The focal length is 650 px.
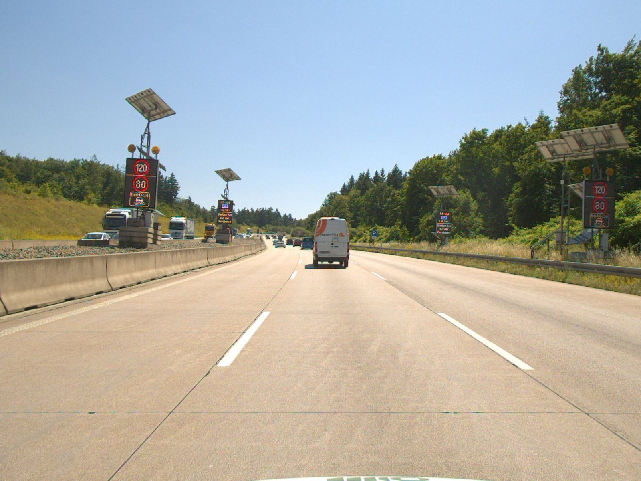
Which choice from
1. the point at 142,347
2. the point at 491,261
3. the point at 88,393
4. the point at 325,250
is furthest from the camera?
the point at 491,261

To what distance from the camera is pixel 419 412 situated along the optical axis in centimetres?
586

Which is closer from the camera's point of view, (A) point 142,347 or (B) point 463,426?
(B) point 463,426

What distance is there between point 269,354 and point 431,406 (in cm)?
317

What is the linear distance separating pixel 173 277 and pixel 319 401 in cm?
2078

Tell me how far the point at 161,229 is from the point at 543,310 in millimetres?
20062

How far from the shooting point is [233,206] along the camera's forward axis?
2345 inches

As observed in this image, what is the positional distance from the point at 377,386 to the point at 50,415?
3164 millimetres

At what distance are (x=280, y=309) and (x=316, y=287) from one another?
673cm

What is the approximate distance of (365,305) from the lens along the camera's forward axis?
1540 cm

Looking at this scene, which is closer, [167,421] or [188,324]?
[167,421]

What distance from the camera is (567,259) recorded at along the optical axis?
92.0 feet

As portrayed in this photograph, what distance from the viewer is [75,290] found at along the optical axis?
54.3 feet

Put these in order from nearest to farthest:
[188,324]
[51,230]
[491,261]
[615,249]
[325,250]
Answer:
1. [188,324]
2. [615,249]
3. [325,250]
4. [491,261]
5. [51,230]

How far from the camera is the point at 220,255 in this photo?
135 ft

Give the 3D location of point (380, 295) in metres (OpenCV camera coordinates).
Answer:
(1.67, 1.47, 18.02)

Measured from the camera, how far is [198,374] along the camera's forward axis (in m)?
7.57

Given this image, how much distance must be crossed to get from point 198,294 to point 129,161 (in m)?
12.0

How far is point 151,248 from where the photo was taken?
91.1 feet

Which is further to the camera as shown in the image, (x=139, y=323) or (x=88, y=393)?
(x=139, y=323)

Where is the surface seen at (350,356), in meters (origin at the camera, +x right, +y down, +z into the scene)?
(0.40, 1.48, 8.68)

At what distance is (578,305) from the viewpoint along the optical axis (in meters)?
15.4

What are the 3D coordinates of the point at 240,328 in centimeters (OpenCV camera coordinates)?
(-140, 146, 1138)
